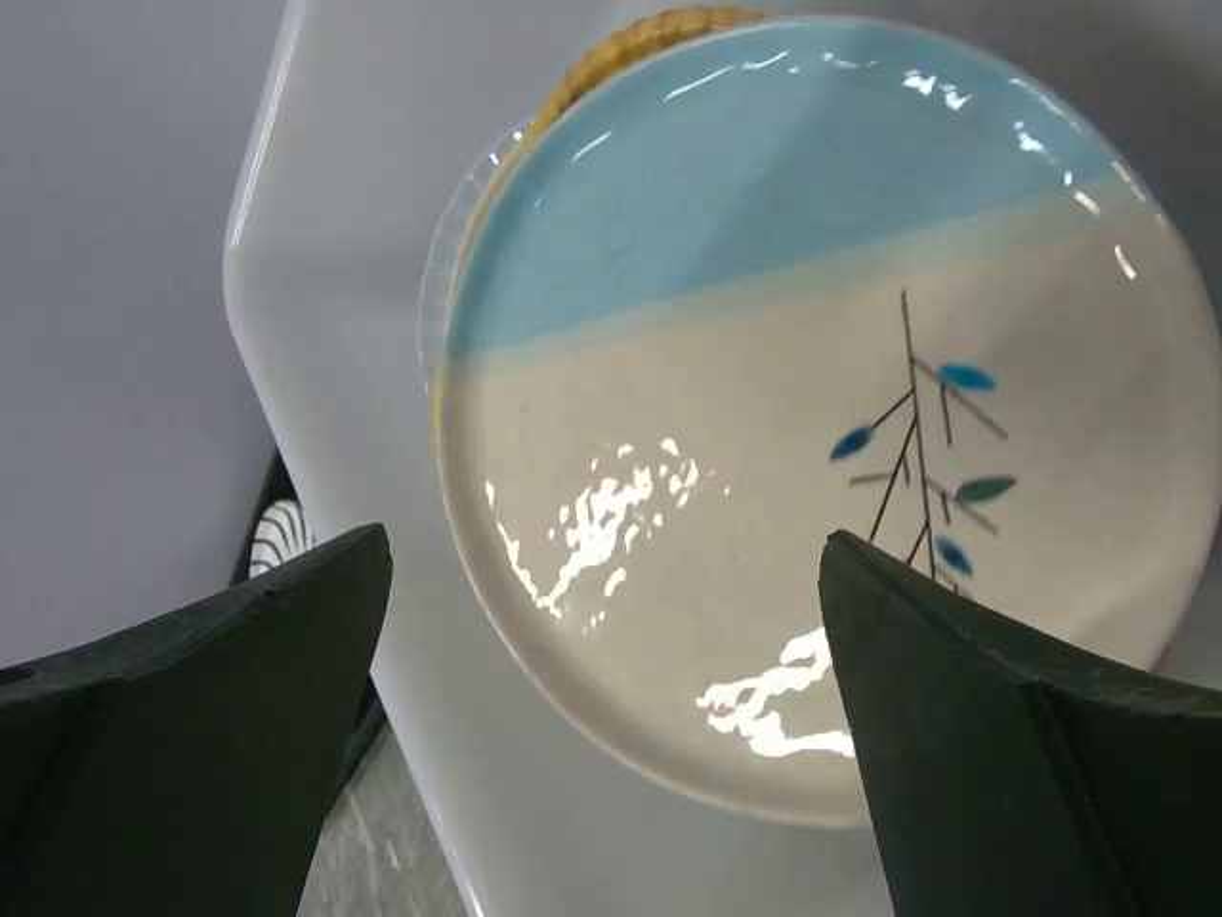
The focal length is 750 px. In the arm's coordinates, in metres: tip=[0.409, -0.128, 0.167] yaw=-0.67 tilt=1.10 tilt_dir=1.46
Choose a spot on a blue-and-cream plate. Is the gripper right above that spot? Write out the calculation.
Blue-and-cream plate: at (821, 277)
Spot straight below the gripper: (791, 523)
Error right in the image ≈ 0.010 m
Error up in the image ≈ 0.061 m
Image right, in the arm's axes = (cos(yaw), sin(yaw)) = (cos(-0.67), sin(-0.67)) = (0.784, -0.621)
Image up, in the arm's axes = (-sin(yaw), cos(yaw)) = (0.621, 0.784)
Move = error right * image right + error up * image up = 0.010 * (0.784, -0.621) + 0.061 * (0.621, 0.784) = (0.046, 0.042) m
New position = tip + move = (0.409, -0.128) + (0.046, 0.042) = (0.455, -0.086) m
Distance to move = sqrt(0.046^2 + 0.042^2) = 0.062 m
Lined up (within 0.02 m)? 0.062 >= 0.02, so no
